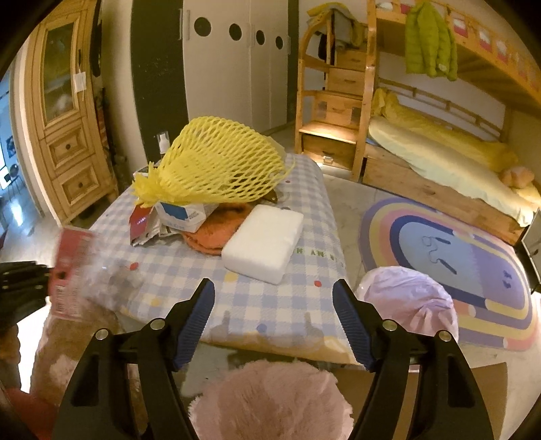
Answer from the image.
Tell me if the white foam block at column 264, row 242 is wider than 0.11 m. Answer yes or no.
No.
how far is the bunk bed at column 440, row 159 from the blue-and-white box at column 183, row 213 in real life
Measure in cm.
It comes to 136.2 cm.
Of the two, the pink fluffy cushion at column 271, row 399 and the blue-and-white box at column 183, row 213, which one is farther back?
The blue-and-white box, by depth.
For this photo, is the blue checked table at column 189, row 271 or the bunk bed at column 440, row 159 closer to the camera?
The blue checked table is nearer.
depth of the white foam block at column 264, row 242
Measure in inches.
Maybe 8.9 in.
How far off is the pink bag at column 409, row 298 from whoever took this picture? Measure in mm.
The camera is 430 mm from the pink bag at column 409, row 298.
